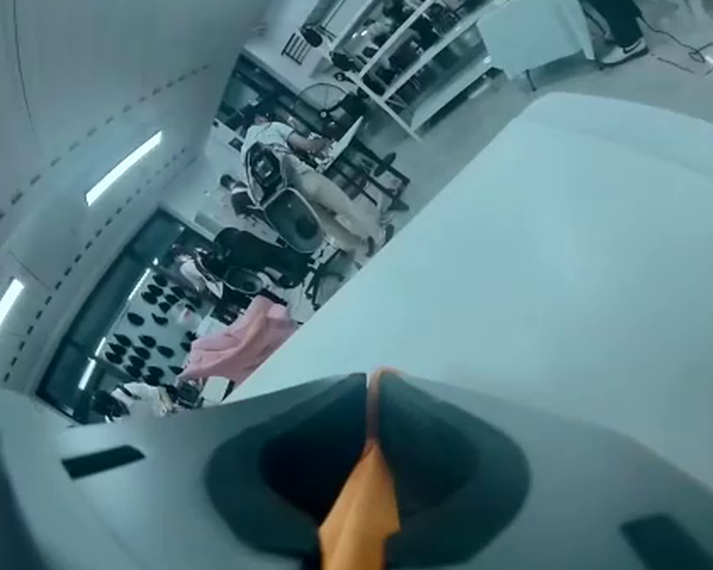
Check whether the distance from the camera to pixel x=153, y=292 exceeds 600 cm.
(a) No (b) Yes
(a) No
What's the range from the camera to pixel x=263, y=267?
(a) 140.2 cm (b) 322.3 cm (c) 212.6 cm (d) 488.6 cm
(c) 212.6 cm
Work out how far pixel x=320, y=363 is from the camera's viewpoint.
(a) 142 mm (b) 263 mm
(b) 263 mm
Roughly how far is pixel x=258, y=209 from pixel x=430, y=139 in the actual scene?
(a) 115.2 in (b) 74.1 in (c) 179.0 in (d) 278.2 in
(b) 74.1 in
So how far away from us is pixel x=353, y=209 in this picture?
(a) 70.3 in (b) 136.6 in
(a) 70.3 in
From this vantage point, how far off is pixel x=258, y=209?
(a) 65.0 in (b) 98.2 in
(a) 65.0 in
